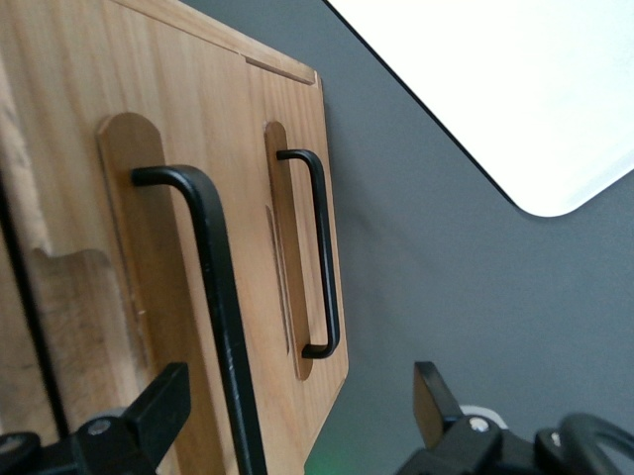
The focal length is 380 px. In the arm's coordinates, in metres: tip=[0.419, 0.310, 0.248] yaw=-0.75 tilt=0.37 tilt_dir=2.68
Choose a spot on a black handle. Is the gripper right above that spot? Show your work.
Black handle: at (318, 351)
Where the gripper would land: (402, 231)
Error right in the image ≈ -0.045 m
Error up in the image ≈ -0.075 m
Image right, in the arm's axes = (cos(yaw), sin(yaw)) = (cos(-0.75), sin(-0.75)) = (0.732, -0.682)
Image up, in the arm's axes = (-sin(yaw), cos(yaw)) = (0.682, 0.732)
Move = error right × image right + error up × image up = -0.045 × (0.732, -0.682) + (-0.075) × (0.682, 0.732) = (-0.084, -0.024) m
Goal = tip + move = (0.419, 0.310) + (-0.084, -0.024) = (0.335, 0.286) m
Length of the move = √((-0.084)² + (-0.024)²) = 0.087 m
Lined up (within 0.02 m)? 0.087 ≥ 0.02, so no
